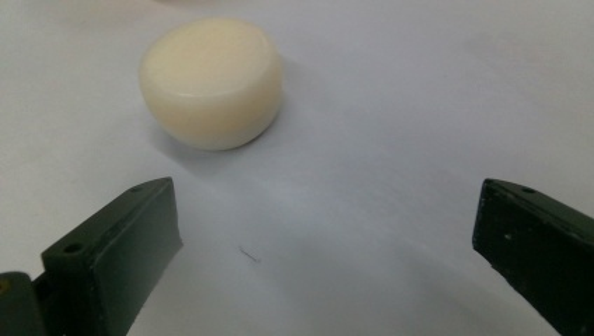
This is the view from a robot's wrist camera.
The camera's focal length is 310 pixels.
object width the white ball (cm): 6
